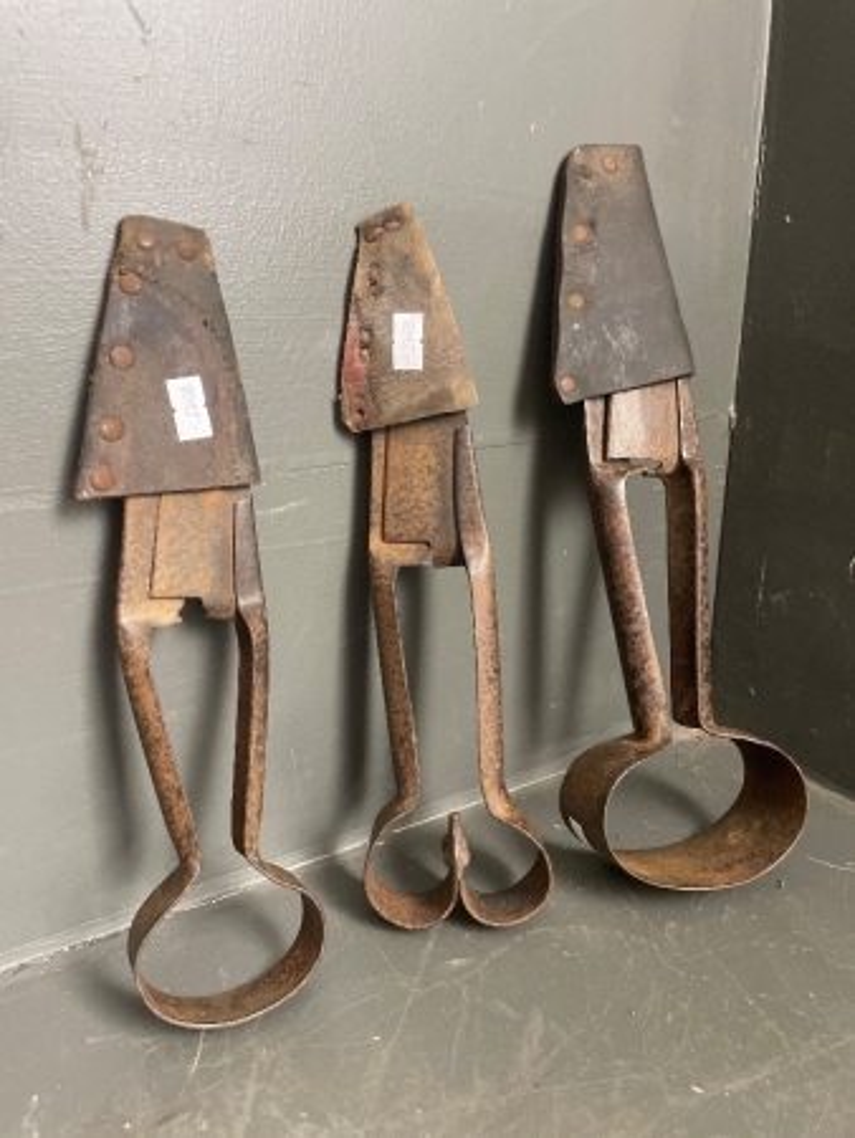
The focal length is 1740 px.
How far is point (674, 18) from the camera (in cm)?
76.7
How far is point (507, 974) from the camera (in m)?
0.727
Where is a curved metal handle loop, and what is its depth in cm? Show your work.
Position in the image: (170, 782)
Opposite edges: (155, 499), (236, 1020)
Size in pixels = sqrt((236 - 155)**2 + (1020 - 499)**2) = 527 px
Actual size ~ 21.0 cm
Depth = focal length * actual size / size in pixels = 1740 * 21.0 / 527 = 69.3 cm
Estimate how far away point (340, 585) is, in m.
0.760
